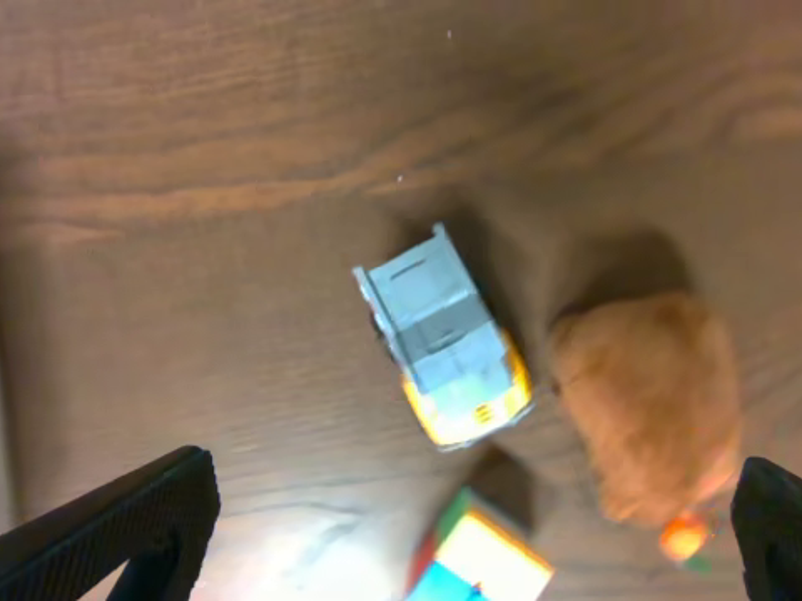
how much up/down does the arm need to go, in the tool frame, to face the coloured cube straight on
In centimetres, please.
14.4 down
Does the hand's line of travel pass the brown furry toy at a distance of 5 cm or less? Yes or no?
No
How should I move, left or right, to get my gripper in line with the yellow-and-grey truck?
left
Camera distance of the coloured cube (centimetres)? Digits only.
25.1
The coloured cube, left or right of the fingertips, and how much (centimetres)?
0.6 to the right
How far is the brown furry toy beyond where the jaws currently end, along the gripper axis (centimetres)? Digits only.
12.7
